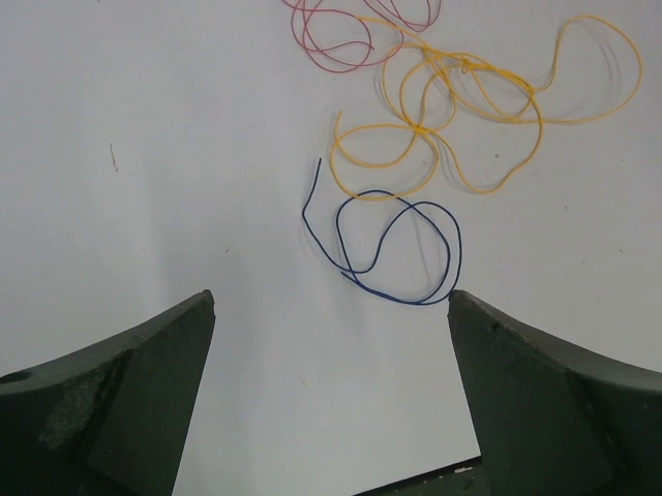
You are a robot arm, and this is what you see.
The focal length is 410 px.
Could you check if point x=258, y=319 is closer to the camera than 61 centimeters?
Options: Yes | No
Yes
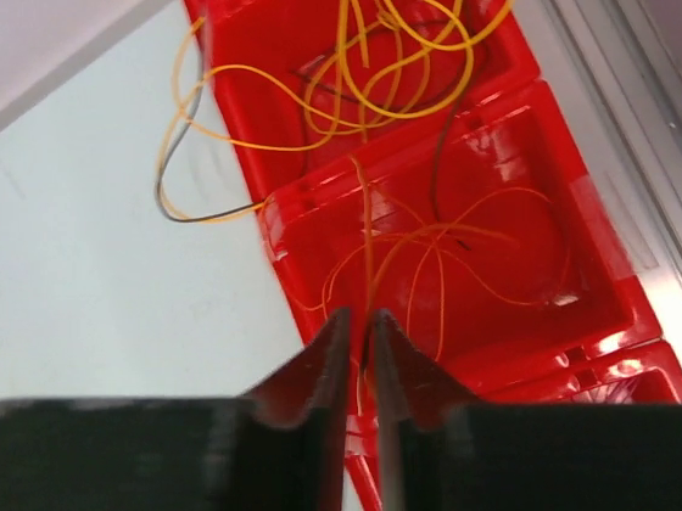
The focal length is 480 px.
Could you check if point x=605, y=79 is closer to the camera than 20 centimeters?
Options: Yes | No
No
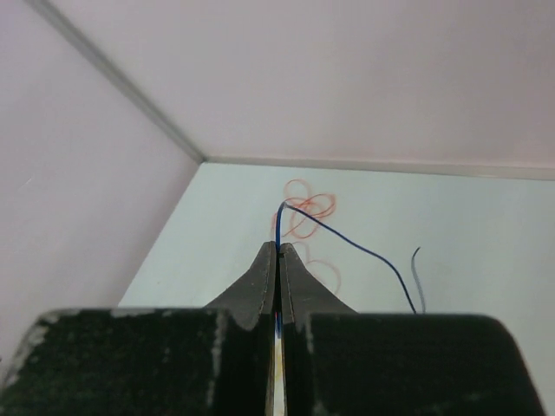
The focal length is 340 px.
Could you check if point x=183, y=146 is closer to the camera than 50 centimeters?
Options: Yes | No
No
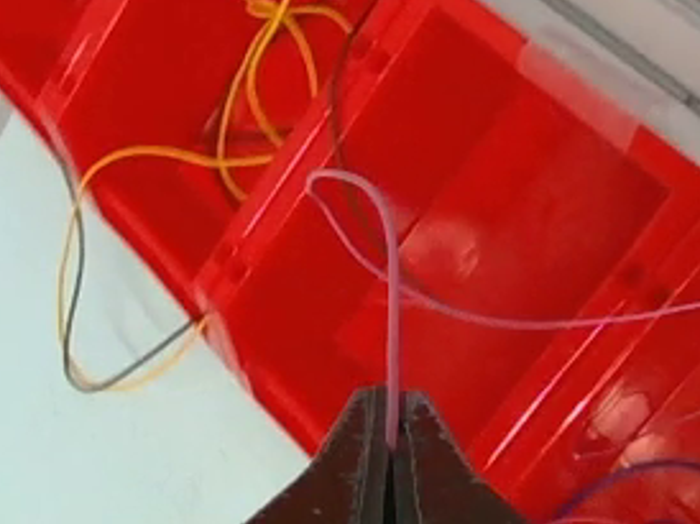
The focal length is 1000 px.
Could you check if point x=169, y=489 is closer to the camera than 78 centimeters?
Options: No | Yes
Yes
